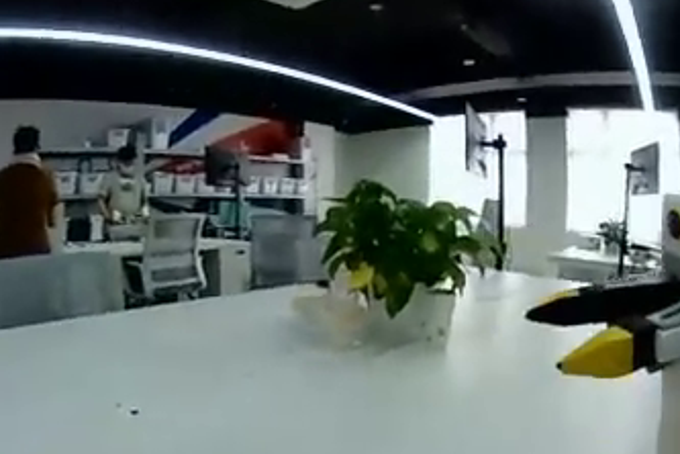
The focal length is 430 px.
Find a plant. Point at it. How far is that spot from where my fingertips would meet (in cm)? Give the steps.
Where the fingertips would meet: pixel (322, 448), depth ≈ 12.4 cm
Plant: pixel (397, 244), depth ≈ 84.4 cm
Ahead = object depth − fingertip depth = 84.4 − 12.4 = 72.0 cm
Right of the fingertips ≈ 13.3 cm
Down from the fingertips ≈ -12.3 cm
Distance = √(ahead² + right² + down²) = √(72.0² + 13.3² + (-12.3)²) = 74.2 cm
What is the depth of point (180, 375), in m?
0.689
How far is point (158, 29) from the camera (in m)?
3.375
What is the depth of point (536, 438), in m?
0.479
